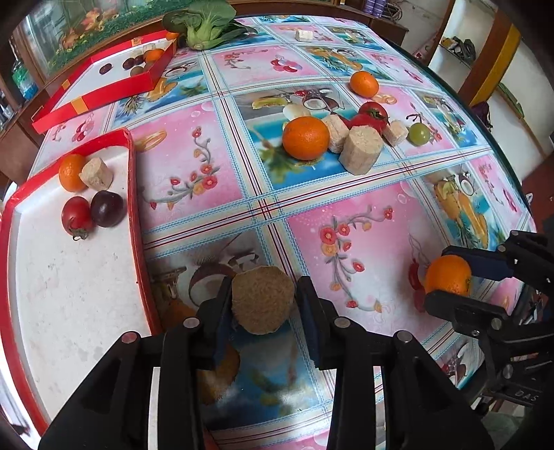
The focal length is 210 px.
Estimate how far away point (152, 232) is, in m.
0.139
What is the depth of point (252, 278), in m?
0.102
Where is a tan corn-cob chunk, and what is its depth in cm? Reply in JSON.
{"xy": [261, 299], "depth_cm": 9.7}
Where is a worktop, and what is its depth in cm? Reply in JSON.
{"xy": [363, 243], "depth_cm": 13.9}
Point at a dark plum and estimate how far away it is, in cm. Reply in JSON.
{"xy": [107, 209], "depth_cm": 11.9}
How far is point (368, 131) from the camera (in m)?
0.135
